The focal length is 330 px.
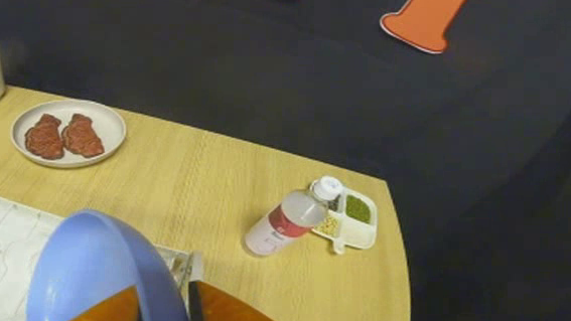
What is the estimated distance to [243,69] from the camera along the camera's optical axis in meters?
0.55

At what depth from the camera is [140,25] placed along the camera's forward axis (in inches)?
18.16

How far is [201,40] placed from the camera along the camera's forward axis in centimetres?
49.8

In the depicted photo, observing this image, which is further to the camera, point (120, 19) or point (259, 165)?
point (259, 165)

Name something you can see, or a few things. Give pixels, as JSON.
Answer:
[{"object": "blue plate", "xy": [93, 271]}]

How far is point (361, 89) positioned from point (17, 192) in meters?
0.60

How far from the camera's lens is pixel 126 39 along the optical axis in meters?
0.48

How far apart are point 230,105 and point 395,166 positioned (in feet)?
1.39

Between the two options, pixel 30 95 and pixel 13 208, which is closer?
pixel 13 208

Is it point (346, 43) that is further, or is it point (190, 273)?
point (346, 43)

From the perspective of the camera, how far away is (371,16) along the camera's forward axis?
1.594 ft

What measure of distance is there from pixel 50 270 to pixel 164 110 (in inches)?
18.30

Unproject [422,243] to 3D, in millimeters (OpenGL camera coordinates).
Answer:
(477, -289, -1003)

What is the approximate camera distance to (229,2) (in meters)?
0.45

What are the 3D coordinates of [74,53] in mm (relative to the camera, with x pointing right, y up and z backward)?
(-362, 234, -478)

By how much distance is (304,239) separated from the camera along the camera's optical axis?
0.53m

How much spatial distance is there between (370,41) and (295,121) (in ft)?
0.75

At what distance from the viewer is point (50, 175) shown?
384mm
